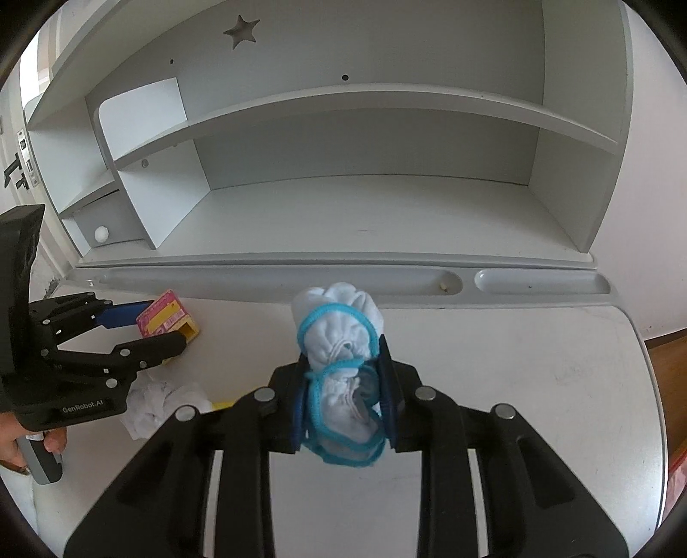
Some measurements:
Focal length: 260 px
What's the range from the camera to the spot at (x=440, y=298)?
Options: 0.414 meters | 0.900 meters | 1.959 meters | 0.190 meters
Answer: 0.190 meters
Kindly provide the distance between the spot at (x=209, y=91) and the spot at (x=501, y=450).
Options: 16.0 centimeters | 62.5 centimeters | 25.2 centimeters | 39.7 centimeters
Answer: 39.7 centimeters
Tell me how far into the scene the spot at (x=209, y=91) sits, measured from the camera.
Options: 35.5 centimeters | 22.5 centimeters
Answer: 22.5 centimeters
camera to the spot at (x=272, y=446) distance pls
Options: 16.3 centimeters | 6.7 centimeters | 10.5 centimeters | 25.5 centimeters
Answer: 6.7 centimeters
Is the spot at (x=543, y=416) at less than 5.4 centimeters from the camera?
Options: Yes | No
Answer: No
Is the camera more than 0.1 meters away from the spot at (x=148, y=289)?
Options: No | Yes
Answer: Yes
